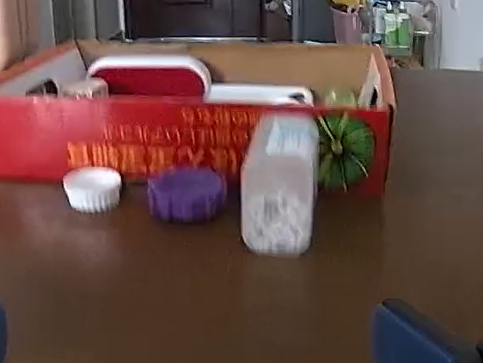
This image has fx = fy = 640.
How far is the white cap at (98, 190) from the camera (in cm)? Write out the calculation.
Actual span ≈ 4.0 cm
Opposite edges: (64, 190), (120, 190)
Span in pixels = 120 - 64 = 56 px
Distance from the camera = focal length * actual span / span in pixels = 640 * 4.0 / 56 = 45.7 cm
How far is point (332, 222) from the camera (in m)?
0.412
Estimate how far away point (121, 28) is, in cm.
507.9
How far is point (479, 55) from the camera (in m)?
1.666
